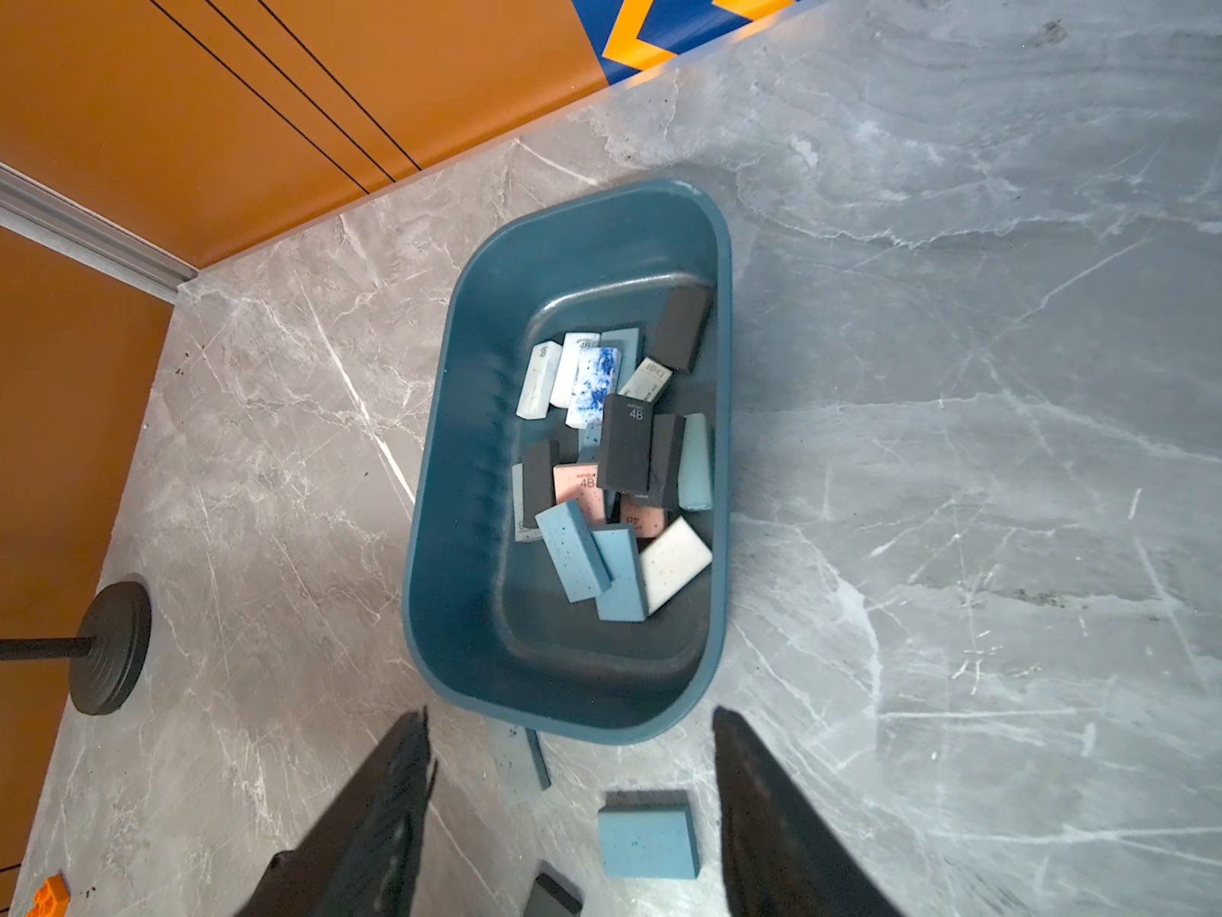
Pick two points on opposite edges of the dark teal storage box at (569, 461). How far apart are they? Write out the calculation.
Physical size ≈ 24.5 cm
Edges: (559, 733), (580, 198)
Apparent size = √((580 − 559)² + (733 − 198)²) = 535 px
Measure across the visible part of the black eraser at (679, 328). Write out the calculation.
Physical size ≈ 4.7 cm
Edges: (667, 366), (693, 285)
Apparent size = √((693 − 667)² + (366 − 285)²) = 85 px
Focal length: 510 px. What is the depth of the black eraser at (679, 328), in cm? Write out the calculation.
Depth = focal length × physical size ÷ apparent size = 510 × 4.7 ÷ 85 = 28.2 cm
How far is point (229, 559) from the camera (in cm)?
45.7
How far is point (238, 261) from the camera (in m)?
0.593
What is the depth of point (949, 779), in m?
0.201
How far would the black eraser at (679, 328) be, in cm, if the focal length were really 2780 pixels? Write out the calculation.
Depth = focal length × physical size ÷ apparent size = 2780 × 4.7 ÷ 85 = 153.7 cm
